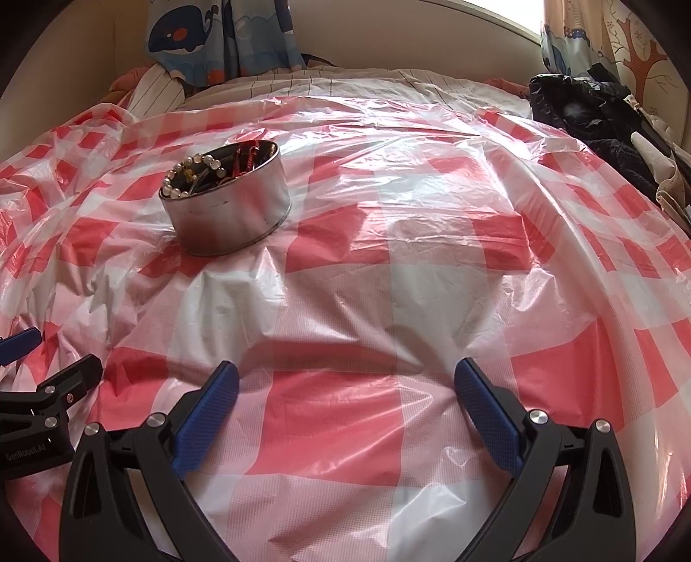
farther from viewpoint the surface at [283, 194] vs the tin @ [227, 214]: The surface at [283, 194]
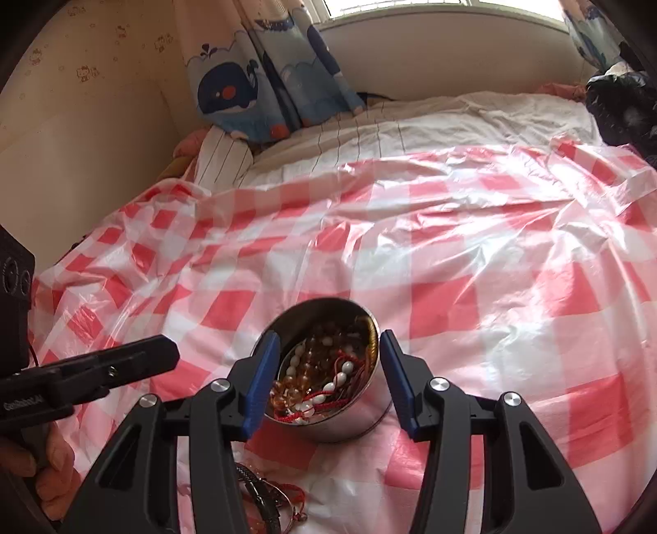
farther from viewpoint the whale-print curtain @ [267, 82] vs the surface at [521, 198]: The whale-print curtain @ [267, 82]
